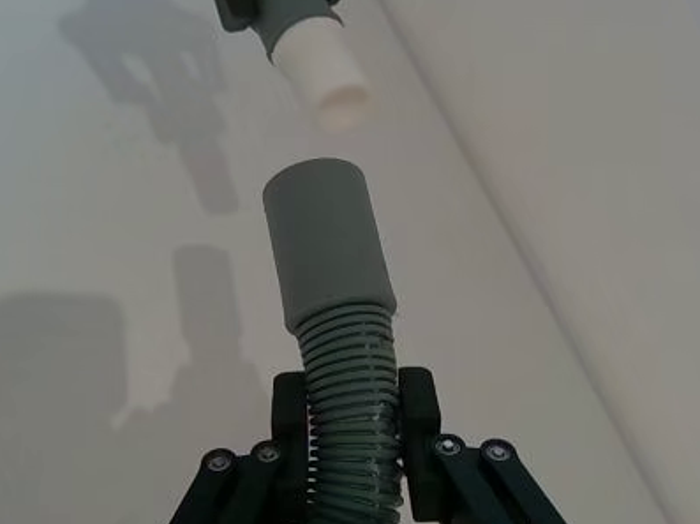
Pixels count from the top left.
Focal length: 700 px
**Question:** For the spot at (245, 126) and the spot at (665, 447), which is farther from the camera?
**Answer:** spot at (665, 447)

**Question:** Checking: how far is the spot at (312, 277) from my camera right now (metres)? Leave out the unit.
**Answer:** 0.154

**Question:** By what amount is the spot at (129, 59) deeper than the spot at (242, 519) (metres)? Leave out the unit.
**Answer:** 0.240

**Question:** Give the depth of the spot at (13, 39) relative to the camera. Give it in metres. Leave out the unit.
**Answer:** 0.337

